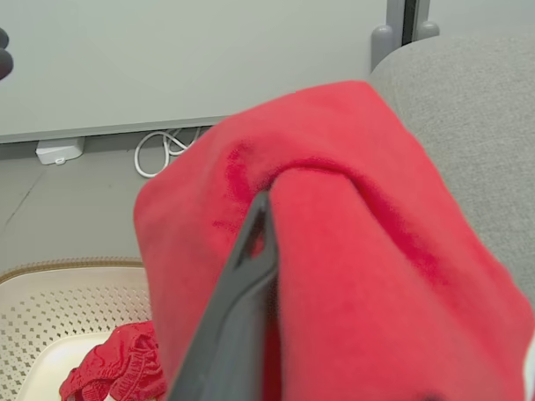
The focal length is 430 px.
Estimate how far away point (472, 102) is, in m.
0.36
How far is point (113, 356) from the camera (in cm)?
52.6
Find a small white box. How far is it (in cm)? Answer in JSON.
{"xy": [59, 150], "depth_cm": 95.7}
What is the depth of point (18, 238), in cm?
80.2
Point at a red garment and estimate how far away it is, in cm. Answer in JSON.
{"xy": [113, 388], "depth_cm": 47.1}
